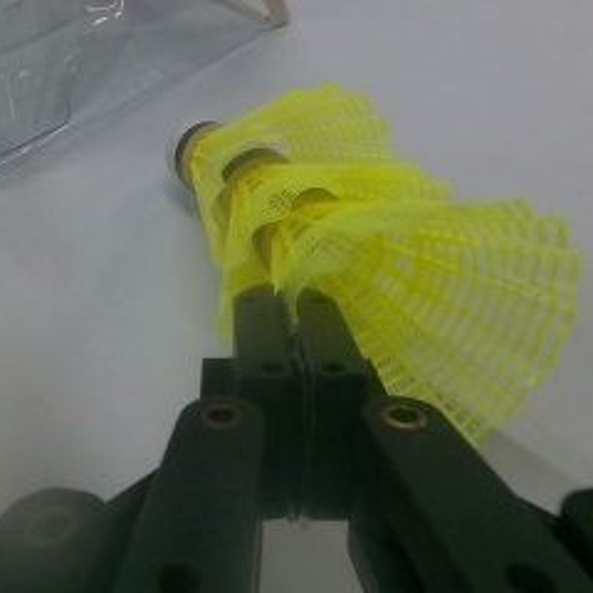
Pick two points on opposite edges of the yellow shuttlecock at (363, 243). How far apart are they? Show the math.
True span ≈ 13.0 cm
Edge pixels: (177, 161), (565, 333)
Span in pixels = √((565 − 177)² + (333 − 161)²) = 424 px
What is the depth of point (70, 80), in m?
0.273
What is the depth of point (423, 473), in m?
0.061
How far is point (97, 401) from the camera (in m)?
0.156
